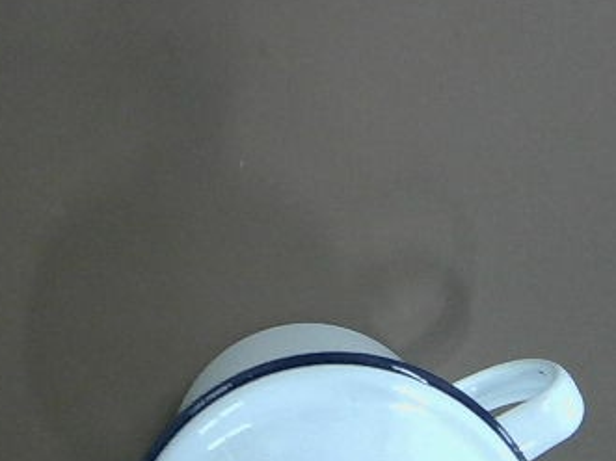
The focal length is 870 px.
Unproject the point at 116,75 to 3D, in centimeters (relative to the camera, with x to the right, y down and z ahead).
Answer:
(-6.9, -5.6, 30.5)

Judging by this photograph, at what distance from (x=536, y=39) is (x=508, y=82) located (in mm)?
19

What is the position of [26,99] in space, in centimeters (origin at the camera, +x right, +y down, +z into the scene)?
(-10.0, -4.7, 30.3)

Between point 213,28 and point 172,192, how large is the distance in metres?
0.06

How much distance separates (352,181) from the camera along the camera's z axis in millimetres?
312

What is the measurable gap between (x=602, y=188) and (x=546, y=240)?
0.091 feet

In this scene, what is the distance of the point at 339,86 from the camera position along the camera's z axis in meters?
0.31

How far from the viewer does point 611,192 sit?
318 mm

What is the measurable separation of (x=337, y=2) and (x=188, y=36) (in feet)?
0.18

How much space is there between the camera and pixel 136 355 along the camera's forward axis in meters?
0.31

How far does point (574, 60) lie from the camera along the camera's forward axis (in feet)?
1.03

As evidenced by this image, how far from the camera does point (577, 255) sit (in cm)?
31.8

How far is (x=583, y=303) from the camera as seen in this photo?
1.045 ft

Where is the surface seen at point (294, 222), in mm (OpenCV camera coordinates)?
(-5, -3, 311)

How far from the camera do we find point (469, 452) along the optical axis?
20.2 cm

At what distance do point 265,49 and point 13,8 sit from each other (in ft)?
0.30

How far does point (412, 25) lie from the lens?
0.31m

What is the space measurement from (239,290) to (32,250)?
7.5cm
